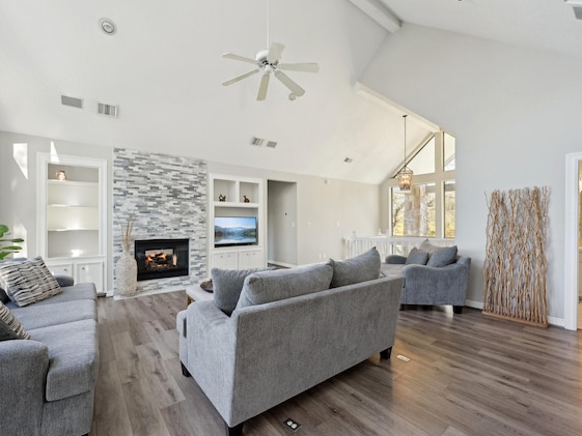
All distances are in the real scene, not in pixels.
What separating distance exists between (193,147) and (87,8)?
2.49m

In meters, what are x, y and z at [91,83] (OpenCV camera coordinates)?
(-2.75, -1.86, 3.91)

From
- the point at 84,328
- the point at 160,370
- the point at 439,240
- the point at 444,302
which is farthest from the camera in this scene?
the point at 439,240

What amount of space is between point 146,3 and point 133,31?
39cm

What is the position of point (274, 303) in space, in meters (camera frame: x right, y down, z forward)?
(-0.10, 0.53, 1.74)

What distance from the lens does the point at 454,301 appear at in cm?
388

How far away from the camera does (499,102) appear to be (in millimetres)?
3880

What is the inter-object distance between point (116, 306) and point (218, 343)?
3.47 metres

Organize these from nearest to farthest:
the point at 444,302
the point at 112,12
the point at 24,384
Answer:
the point at 24,384 < the point at 112,12 < the point at 444,302

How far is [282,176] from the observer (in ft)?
22.9

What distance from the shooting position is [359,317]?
2.27 meters

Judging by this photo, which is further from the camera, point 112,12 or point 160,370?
point 112,12

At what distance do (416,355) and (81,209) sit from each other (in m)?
5.51

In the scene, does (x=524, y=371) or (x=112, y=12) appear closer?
(x=524, y=371)

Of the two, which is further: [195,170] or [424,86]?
[195,170]

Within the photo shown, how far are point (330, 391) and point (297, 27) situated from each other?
4564 millimetres

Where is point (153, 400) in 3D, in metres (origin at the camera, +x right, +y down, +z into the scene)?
(-1.00, 1.32, 2.05)

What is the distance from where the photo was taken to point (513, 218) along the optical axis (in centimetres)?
377

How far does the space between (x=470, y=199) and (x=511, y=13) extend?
2320mm

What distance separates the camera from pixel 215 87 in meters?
4.51

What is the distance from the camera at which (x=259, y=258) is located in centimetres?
661

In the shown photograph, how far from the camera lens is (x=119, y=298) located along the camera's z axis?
15.3 ft

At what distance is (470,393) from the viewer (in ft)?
6.97
